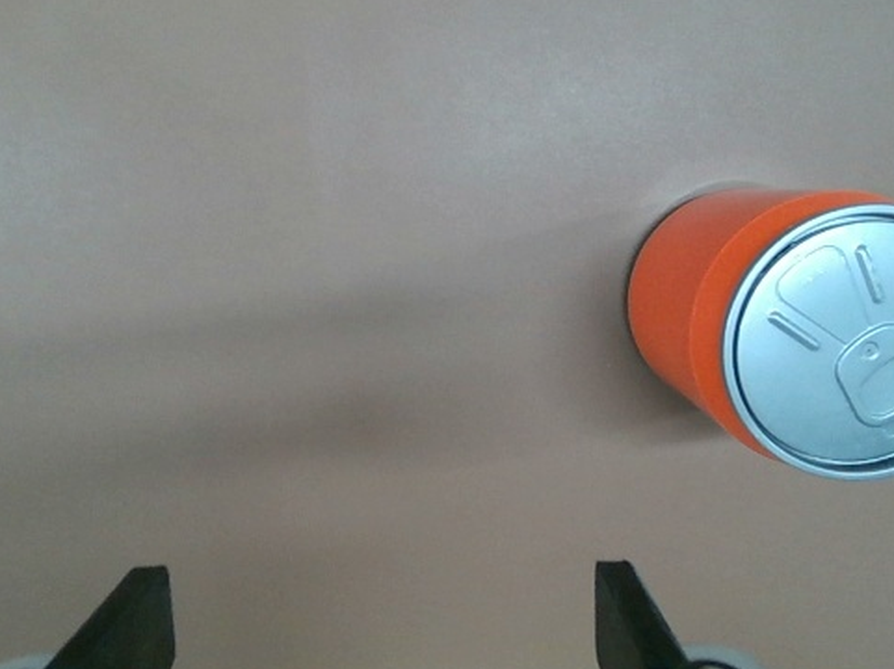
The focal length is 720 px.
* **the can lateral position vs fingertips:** 9.7 inches to the right
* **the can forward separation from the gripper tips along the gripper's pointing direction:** 10.1 inches
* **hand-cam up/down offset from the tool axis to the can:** 0.9 inches up
